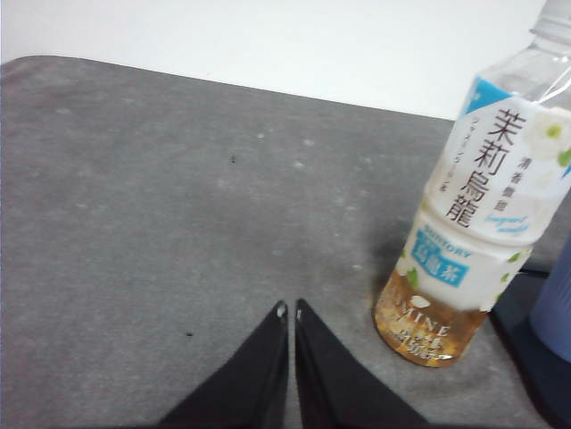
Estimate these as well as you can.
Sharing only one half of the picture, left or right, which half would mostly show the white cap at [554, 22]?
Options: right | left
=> right
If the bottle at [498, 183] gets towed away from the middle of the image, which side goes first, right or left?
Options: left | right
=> right
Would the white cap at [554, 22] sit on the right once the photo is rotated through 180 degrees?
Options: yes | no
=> no
